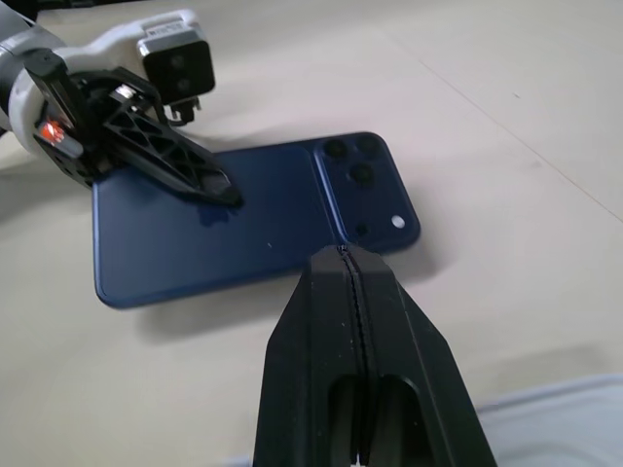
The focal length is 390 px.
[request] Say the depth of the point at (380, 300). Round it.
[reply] Its depth is about 3 inches.
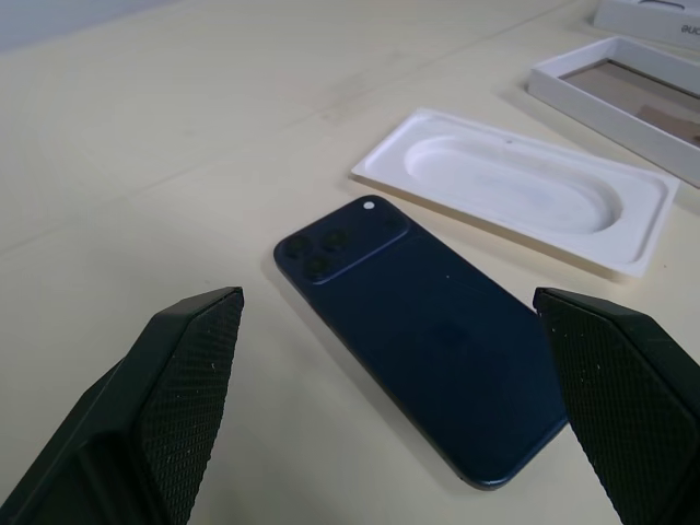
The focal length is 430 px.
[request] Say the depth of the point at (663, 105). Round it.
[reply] Its depth is about 12 inches.
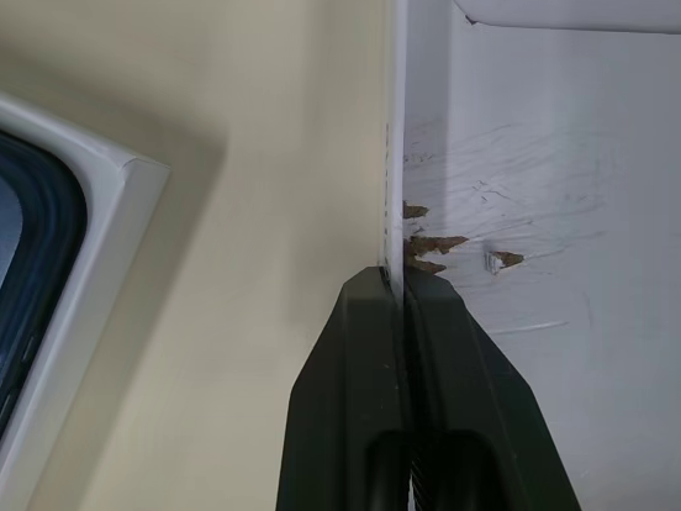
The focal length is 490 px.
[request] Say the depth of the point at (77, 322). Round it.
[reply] Its depth is about 4 inches.
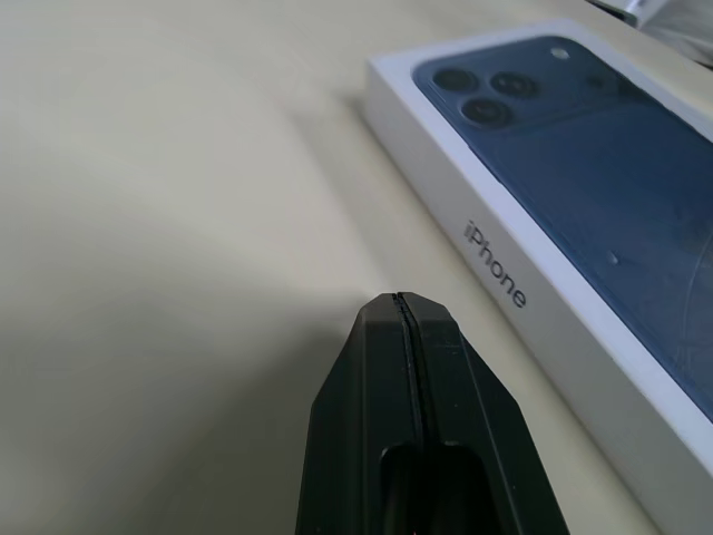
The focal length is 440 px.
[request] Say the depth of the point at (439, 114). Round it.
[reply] Its depth is about 5 inches.
